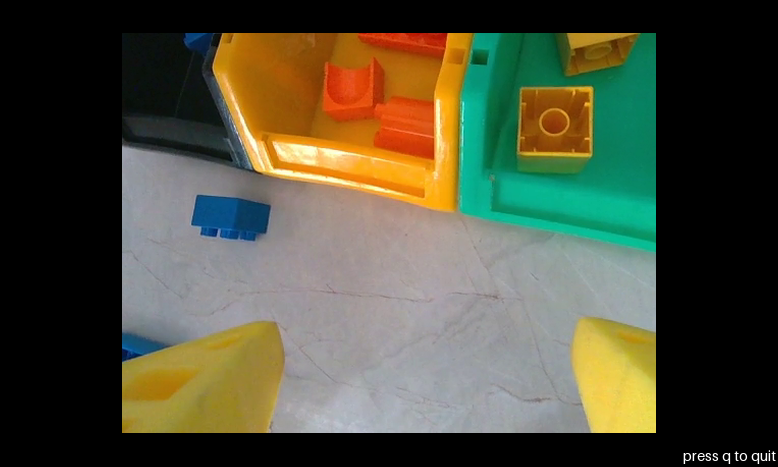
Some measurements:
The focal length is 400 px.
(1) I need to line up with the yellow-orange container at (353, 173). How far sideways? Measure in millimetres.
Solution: left: 36
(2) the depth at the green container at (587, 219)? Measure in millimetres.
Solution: 174
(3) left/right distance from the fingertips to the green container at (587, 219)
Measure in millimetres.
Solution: right: 72
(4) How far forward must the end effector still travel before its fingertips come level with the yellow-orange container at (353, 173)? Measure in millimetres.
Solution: 122
